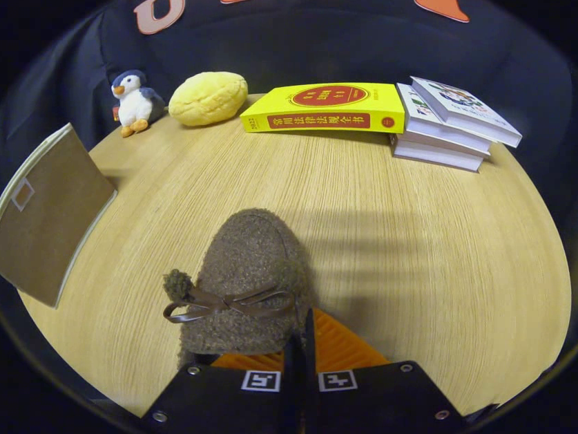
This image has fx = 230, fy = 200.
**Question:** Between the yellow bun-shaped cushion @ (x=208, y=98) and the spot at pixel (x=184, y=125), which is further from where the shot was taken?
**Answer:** Probably the spot at pixel (x=184, y=125).

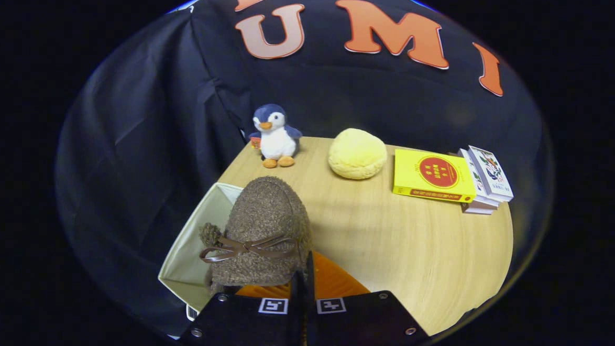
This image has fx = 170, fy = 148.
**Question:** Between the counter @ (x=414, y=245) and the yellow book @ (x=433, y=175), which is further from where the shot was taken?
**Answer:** Probably the yellow book.

